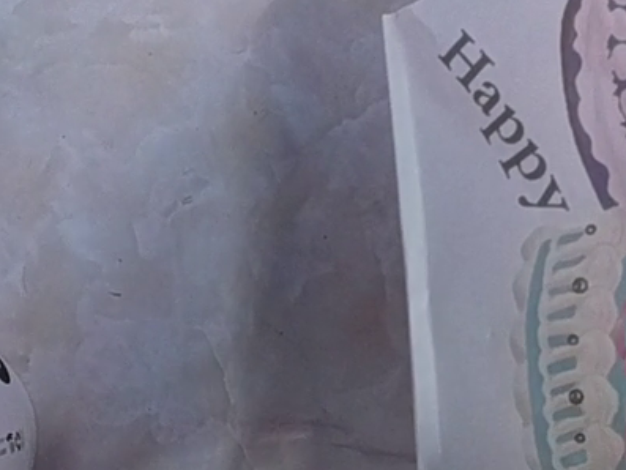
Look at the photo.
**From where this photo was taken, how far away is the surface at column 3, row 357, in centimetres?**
15.3 cm

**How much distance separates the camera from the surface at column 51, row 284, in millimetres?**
162 mm

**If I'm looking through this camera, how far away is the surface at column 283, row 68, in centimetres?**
19.4 cm

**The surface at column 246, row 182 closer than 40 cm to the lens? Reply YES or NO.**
YES

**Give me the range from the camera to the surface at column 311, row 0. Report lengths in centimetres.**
20.3 cm

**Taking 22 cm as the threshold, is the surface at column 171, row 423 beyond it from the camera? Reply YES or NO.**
NO

